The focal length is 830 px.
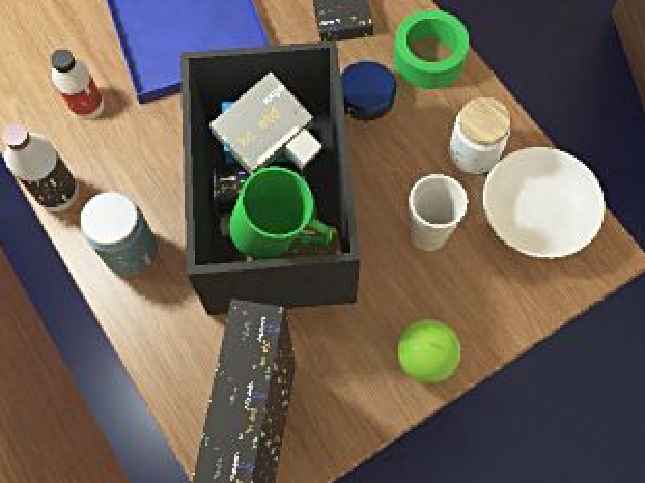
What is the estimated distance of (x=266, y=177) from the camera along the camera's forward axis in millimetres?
961

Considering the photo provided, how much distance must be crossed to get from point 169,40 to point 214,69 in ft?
0.716

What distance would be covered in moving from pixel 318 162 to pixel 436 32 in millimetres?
276

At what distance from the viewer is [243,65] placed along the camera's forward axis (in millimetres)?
1081

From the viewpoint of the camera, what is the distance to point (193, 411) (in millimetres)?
1064

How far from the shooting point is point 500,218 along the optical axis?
1.146m

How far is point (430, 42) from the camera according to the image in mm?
1262

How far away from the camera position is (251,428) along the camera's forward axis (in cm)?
79.0

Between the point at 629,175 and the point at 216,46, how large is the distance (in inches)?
43.20

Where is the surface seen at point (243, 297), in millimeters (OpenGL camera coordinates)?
(-100, -71, -1050)

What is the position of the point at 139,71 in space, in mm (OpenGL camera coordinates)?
(-273, 255, -1245)

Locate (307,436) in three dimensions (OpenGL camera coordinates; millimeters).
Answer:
(-19, -248, -1051)

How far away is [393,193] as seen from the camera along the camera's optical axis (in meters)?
1.172

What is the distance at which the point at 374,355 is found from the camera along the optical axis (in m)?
1.088

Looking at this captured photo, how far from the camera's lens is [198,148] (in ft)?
3.546
